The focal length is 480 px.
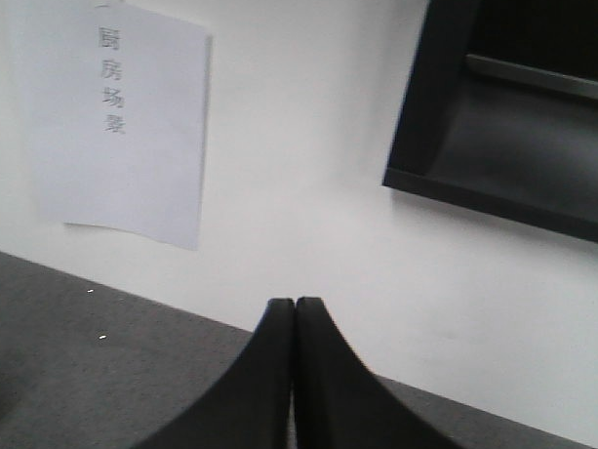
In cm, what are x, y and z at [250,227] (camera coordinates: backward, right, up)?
(-60.6, -5.9, -0.4)

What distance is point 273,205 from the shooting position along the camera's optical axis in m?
0.579

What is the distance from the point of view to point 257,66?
50.0cm

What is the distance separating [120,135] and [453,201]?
38.6 cm

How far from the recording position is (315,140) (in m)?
0.522

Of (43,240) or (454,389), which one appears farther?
(43,240)

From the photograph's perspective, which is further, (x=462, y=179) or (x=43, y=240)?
(x=43, y=240)

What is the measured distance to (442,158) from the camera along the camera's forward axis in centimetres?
45.0

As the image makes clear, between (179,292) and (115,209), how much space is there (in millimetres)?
148

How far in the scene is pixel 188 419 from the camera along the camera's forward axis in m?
0.069

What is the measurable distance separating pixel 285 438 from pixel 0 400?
2.053ft

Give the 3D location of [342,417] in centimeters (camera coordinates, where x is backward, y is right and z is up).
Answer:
(-7.0, 0.6, -2.7)

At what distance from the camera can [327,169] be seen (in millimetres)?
536

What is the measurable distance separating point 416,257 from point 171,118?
0.321 m

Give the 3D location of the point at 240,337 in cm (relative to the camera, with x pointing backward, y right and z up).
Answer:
(-69.0, -8.1, -15.8)

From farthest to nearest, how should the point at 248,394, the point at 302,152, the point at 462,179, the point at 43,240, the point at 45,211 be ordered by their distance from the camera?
the point at 43,240 > the point at 45,211 > the point at 302,152 > the point at 462,179 > the point at 248,394

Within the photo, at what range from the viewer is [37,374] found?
1.972ft

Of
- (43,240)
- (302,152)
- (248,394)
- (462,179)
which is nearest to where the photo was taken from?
(248,394)

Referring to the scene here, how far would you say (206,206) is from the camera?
60.8 cm

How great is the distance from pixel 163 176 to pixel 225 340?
0.244 metres

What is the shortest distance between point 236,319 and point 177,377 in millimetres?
113

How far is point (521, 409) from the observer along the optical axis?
0.621 m

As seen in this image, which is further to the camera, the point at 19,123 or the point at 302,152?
the point at 19,123
